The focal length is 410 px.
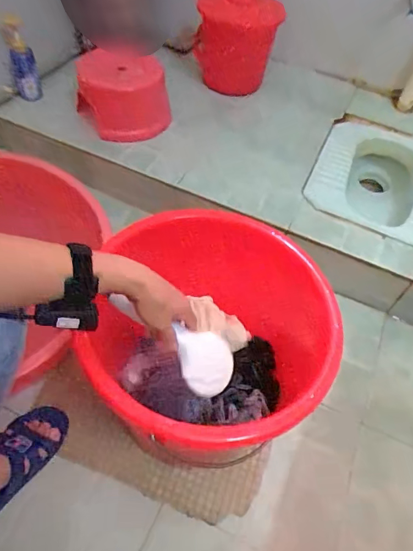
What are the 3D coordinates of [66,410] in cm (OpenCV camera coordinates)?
(-26.5, 25.4, 78.0)

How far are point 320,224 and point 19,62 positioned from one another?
860 millimetres

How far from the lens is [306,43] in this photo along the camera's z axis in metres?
1.095

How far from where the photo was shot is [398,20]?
1055 mm

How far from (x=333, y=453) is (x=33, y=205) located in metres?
0.810

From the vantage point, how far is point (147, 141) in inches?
44.92

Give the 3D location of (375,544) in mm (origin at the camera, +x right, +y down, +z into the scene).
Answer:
(286, 455, 710)

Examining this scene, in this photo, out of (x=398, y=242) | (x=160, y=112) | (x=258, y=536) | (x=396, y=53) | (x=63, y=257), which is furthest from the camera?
(x=396, y=53)

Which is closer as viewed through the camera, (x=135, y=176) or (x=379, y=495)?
(x=379, y=495)

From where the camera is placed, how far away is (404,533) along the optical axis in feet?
2.379

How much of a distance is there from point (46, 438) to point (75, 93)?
88.2 centimetres

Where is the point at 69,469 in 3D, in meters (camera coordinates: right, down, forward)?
(-0.245, 0.347, 0.742)

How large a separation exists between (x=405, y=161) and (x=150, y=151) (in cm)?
72.4

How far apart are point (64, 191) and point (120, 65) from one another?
332 mm

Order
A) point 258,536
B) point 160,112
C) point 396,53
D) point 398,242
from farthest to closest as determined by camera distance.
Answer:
point 396,53, point 160,112, point 398,242, point 258,536

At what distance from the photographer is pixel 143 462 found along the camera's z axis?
75.0 cm

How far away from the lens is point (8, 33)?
3.345 feet

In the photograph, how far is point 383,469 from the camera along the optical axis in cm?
77.8

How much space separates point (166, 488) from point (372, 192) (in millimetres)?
983

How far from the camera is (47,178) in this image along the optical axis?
2.930 ft

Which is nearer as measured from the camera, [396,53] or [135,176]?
[135,176]

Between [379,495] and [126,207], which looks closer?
[379,495]

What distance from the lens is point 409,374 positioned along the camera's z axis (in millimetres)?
866
